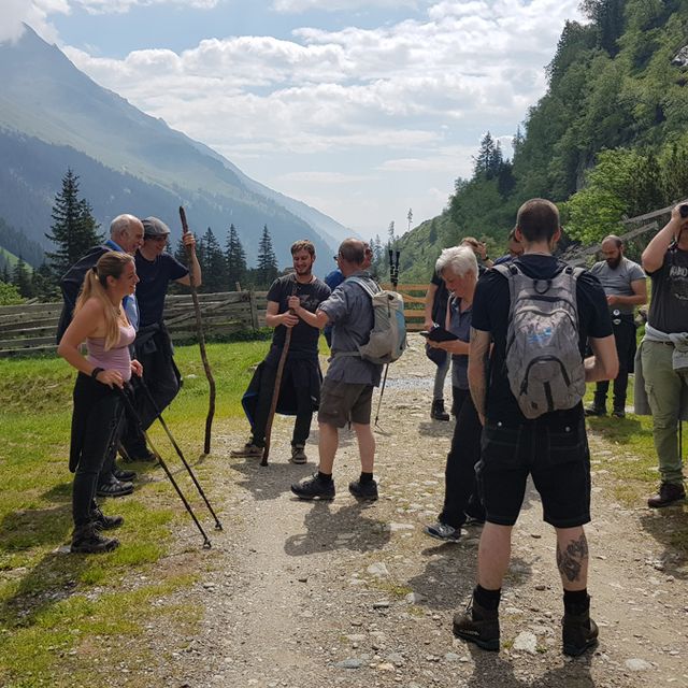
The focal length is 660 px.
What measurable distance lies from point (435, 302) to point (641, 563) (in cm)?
568

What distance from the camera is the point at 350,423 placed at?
702 centimetres

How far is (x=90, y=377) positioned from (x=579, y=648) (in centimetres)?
431

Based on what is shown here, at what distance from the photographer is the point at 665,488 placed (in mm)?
6582

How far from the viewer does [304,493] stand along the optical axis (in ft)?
23.2

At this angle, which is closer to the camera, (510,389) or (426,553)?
(510,389)

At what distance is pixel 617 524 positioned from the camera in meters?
6.34

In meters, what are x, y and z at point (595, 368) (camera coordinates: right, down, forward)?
(1.57, 0.15, 4.14)

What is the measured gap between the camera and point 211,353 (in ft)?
72.0

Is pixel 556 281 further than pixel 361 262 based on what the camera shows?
No

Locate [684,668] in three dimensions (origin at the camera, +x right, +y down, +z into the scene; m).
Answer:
(2.03, 1.93, 3.95)

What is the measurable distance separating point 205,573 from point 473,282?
3.29 meters

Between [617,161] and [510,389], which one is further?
[617,161]

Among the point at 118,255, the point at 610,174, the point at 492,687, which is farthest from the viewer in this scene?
the point at 610,174

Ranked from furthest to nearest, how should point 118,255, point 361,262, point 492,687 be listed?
point 361,262 → point 118,255 → point 492,687

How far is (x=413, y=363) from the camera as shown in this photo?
706 inches

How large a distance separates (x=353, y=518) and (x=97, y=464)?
8.07 ft

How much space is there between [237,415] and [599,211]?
2213 inches

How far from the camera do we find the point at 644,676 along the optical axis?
12.6 ft

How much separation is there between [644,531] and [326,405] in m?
3.22

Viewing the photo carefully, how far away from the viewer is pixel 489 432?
4.02 metres

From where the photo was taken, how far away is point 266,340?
87.2ft

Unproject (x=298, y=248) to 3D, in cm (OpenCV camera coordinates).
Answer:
(-55, -114, 792)
